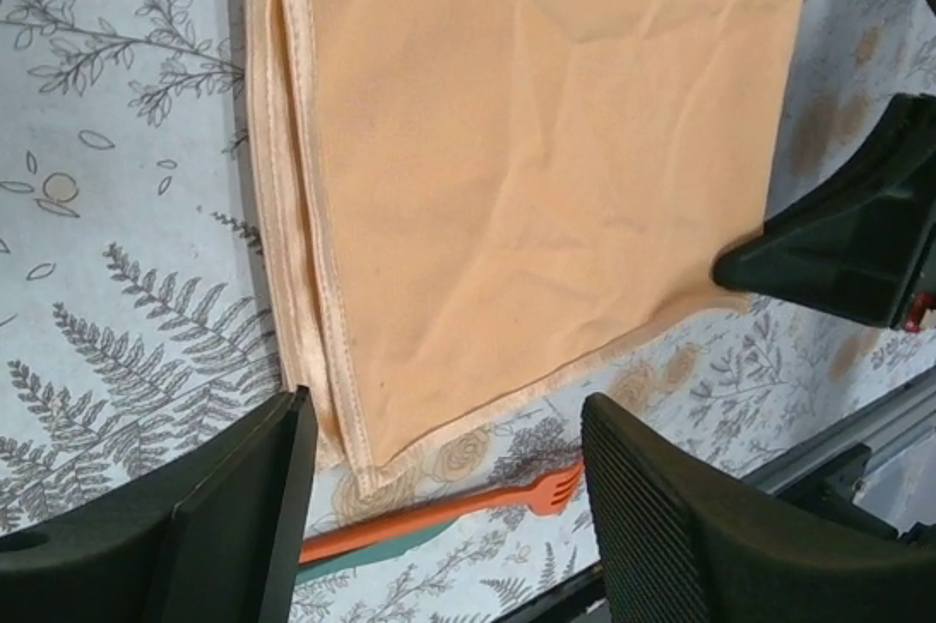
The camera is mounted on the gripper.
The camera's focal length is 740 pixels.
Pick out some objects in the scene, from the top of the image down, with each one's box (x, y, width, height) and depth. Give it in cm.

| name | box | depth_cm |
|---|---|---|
| orange plastic fork | [299, 460, 285, 105] | 33.6 |
| green plastic utensil | [296, 519, 159, 66] | 29.8 |

